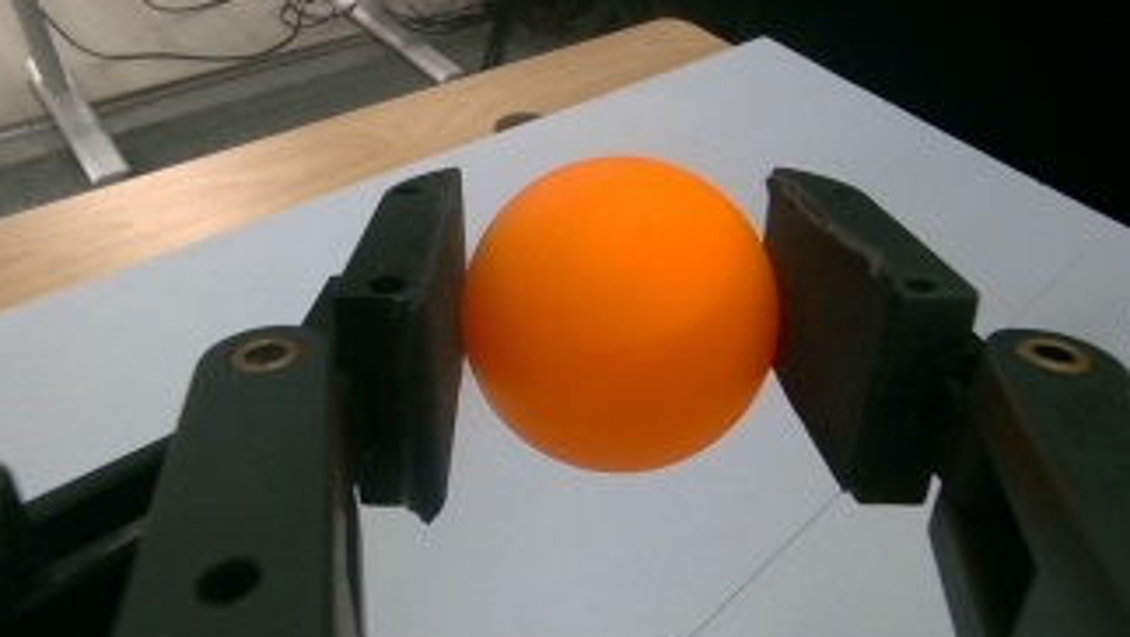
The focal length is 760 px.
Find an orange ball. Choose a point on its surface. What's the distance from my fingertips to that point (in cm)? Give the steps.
Where the fingertips would meet: pixel (599, 265), depth ≈ 10.8 cm
Orange ball: pixel (620, 288), depth ≈ 9.3 cm
Ahead = object depth - fingertip depth = 9.3 - 10.8 = -1.5 cm
Right of the fingertips ≈ 0.2 cm
Down from the fingertips ≈ 0.4 cm
Distance = √(ahead² + right² + down²) = √((-1.5)² + 0.2² + 0.4²) = 1.6 cm
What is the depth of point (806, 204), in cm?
10.2
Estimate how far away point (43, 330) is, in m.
0.34
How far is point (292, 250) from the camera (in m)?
0.40
